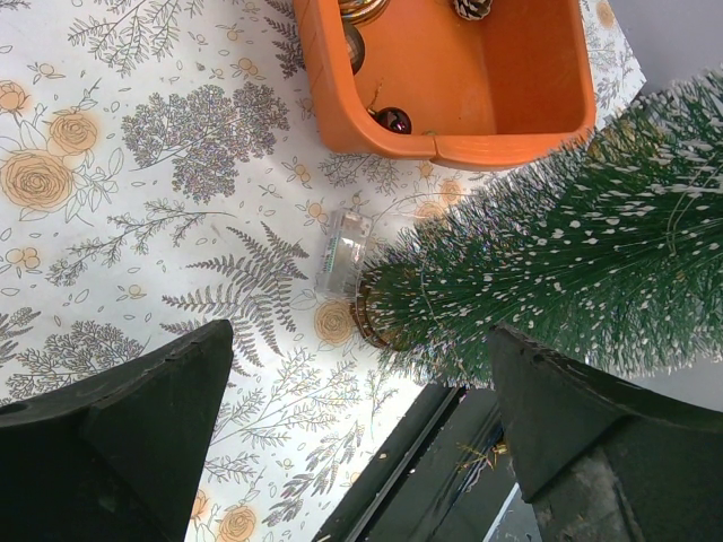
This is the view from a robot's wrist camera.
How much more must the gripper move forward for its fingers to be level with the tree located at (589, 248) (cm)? Roughly 1.9 centimeters.
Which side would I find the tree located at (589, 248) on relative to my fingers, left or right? Pretty sure it's right.
